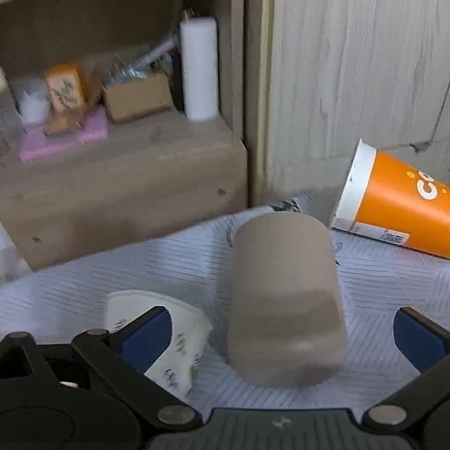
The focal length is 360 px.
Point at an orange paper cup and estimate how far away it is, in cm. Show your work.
Location: (410, 209)
Edges: (399, 246), (425, 174)
Span in the image = √((425 − 399)² + (246 − 174)²) = 77 px
Physical span ≈ 6.8 cm
Distance = focal length × physical span / span in the image = 360 × 6.8 / 77 = 31.8 cm
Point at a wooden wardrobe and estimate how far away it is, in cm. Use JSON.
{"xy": [396, 49], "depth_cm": 52.1}
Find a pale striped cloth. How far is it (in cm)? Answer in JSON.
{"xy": [420, 286], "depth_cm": 30.3}
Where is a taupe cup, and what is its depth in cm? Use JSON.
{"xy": [282, 295], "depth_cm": 20.5}
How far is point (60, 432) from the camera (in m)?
0.048
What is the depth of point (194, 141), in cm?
57.8
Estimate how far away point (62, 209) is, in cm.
51.6
